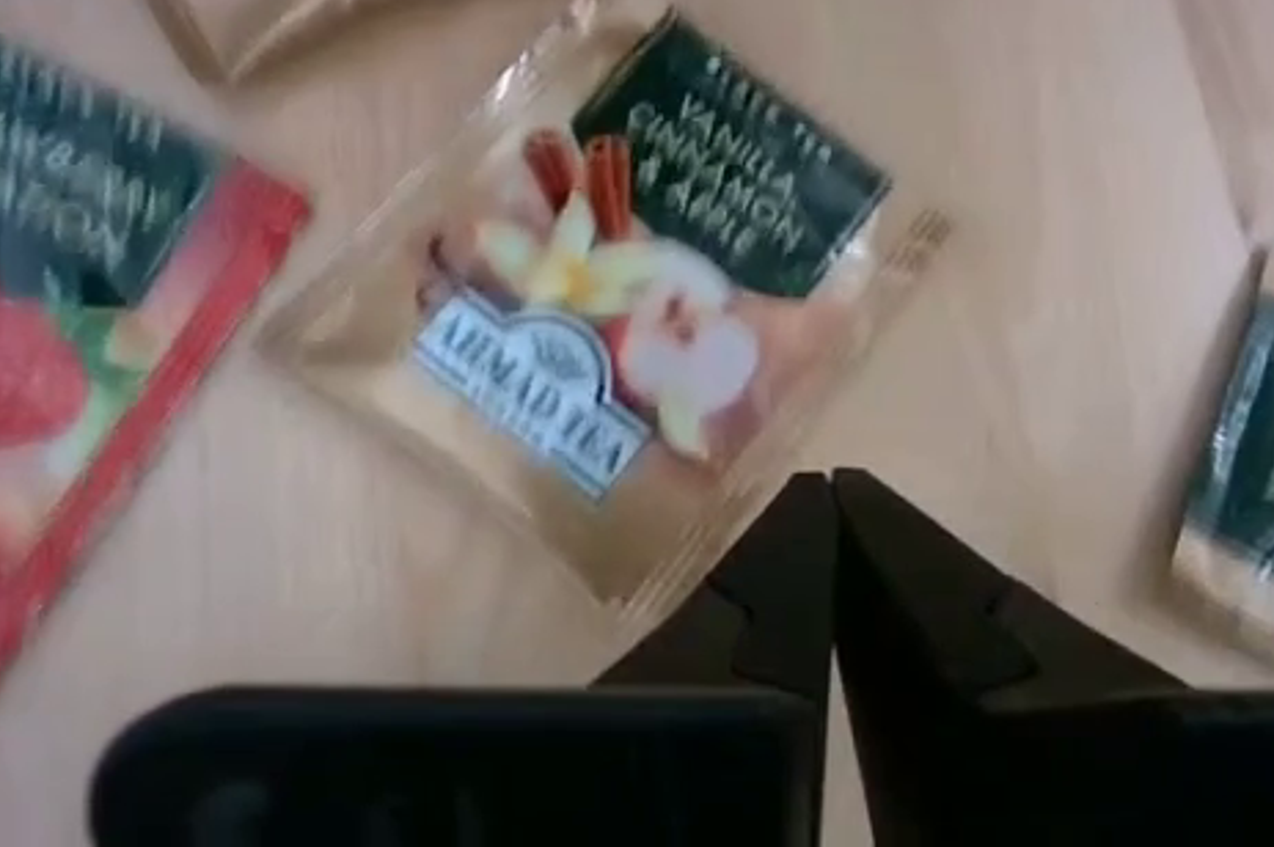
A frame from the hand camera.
**Question:** Suppose a light puff of air blows the red packet near (78, 237) slightly toward the camera's left. Do the red packet near (78, 237) and the tan packet near (592, 314) end up closer together or further apart?
**Answer:** further apart

**Question:** If the robot visits the tan packet near (592, 314) first and then the red packet near (78, 237), which way does it travel between them, left or right?
**Answer:** left

